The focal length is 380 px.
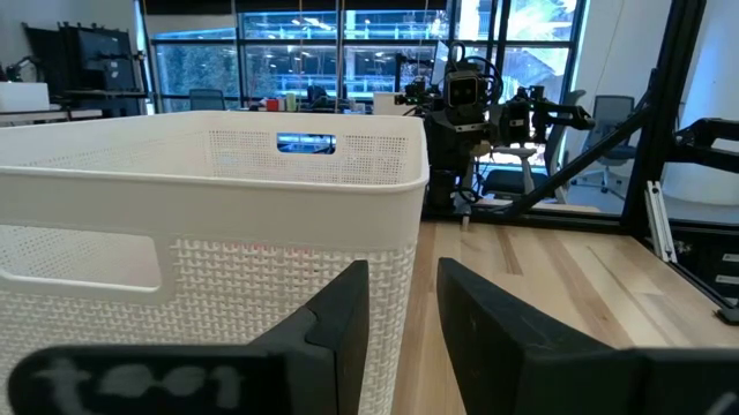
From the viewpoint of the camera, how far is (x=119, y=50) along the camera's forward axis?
158.15 inches

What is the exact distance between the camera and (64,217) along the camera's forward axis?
15.2 centimetres

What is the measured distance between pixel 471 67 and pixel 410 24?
372.9cm

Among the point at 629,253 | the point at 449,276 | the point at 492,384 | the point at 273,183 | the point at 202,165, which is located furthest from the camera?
the point at 629,253

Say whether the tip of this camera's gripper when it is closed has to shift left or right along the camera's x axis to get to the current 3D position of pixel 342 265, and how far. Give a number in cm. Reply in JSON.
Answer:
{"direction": "left", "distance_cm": 2.2}

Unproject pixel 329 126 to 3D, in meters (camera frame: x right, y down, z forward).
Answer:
(-0.054, -0.108, 0.476)

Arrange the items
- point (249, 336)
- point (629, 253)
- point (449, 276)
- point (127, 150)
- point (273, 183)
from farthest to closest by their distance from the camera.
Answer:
point (629, 253)
point (127, 150)
point (249, 336)
point (273, 183)
point (449, 276)

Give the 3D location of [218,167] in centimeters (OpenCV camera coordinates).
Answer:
(-20.8, -5.9, 50.6)

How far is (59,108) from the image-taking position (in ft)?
10.507

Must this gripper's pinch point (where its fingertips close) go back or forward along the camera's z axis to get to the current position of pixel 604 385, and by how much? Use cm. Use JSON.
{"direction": "back", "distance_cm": 6.8}

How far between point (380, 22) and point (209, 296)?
4296 mm

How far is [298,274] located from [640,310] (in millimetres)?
484

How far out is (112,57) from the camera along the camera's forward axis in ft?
12.995

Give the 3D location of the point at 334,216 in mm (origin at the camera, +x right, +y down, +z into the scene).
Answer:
(-14, 2, 139)

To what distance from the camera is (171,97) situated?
4425mm

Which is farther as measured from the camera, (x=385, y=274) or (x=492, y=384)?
(x=385, y=274)

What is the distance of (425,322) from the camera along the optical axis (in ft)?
1.388

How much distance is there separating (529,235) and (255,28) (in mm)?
4347

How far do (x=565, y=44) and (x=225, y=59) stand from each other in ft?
12.020

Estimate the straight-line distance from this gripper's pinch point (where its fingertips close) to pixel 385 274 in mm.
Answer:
38

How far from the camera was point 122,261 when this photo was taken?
37.3 centimetres

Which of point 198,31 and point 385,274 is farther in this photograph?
point 198,31

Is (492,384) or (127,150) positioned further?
(127,150)

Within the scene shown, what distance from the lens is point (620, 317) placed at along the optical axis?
0.441 meters

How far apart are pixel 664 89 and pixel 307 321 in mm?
782

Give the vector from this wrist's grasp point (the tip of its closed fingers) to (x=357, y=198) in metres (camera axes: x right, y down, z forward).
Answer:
(-0.015, -0.024, 0.027)

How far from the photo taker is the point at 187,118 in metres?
0.467
